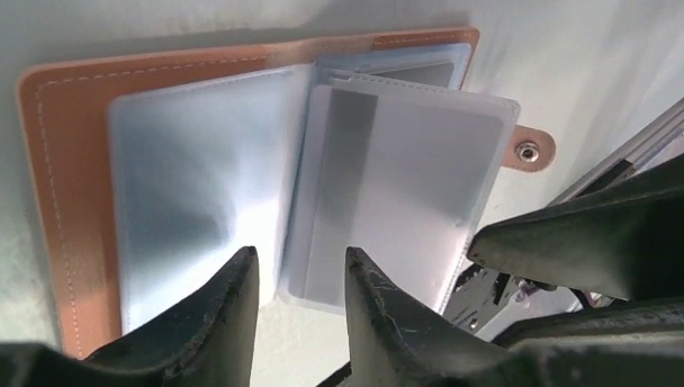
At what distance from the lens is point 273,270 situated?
176mm

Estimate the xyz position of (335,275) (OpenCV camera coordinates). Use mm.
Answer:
(-3, 30, 179)

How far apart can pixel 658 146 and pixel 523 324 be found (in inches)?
21.59

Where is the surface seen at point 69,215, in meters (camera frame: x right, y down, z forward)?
(-0.066, 0.005, 0.112)

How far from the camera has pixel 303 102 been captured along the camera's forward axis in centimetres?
14.3

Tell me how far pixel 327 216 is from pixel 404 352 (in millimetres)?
98

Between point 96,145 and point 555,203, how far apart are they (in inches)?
15.24

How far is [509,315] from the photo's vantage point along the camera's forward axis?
19.29 inches

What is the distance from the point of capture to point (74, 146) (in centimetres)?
10.4

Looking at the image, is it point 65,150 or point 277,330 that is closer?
point 65,150

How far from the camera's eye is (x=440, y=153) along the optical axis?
0.484 ft

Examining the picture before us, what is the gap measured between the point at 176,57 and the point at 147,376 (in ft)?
0.277

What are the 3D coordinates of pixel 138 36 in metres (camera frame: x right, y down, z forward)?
(-0.045, -0.035, 0.104)

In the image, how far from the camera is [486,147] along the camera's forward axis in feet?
0.473

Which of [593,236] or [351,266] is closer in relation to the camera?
[351,266]

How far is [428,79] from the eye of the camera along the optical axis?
6.99 inches

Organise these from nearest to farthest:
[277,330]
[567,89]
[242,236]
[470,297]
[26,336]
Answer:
1. [26,336]
2. [242,236]
3. [277,330]
4. [567,89]
5. [470,297]

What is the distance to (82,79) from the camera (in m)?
0.097

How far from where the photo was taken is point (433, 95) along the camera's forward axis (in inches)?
5.53

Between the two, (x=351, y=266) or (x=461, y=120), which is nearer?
(x=351, y=266)

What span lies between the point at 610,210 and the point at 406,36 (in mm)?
85

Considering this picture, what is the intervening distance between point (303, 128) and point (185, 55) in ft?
0.154

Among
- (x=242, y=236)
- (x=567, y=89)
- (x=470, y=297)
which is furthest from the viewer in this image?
(x=470, y=297)
